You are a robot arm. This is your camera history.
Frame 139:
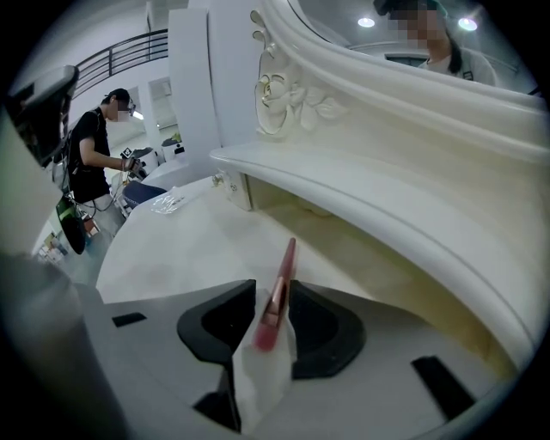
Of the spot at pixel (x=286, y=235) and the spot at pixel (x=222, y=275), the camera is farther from the spot at pixel (x=286, y=235).
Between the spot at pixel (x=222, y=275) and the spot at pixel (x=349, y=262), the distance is 0.134 m.
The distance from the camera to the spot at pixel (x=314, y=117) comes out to 0.160 m.
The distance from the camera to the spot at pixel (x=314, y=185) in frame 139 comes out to 0.075 m.
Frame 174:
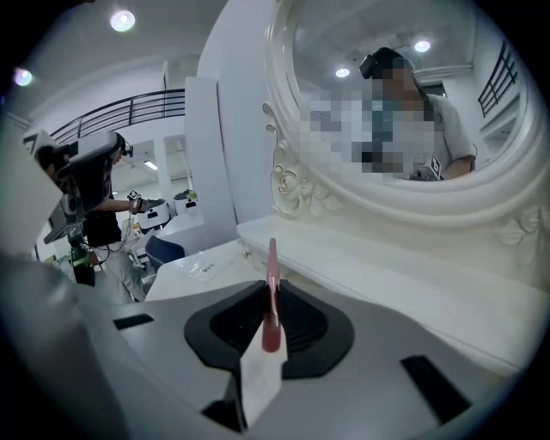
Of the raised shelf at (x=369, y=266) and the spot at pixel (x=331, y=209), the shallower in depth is the raised shelf at (x=369, y=266).
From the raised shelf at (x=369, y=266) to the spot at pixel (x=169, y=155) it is 4.520 m.
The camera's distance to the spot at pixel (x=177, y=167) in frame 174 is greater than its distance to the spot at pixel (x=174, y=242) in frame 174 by 2.382 m.
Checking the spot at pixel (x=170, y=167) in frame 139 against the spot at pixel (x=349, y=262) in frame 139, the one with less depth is the spot at pixel (x=349, y=262) in frame 139.
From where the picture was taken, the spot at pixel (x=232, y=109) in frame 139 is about 0.453 m away.
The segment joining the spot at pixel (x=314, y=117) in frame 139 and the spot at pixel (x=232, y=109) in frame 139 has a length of 0.500 m.
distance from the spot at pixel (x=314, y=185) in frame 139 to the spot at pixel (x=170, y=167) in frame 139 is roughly 1.152 m
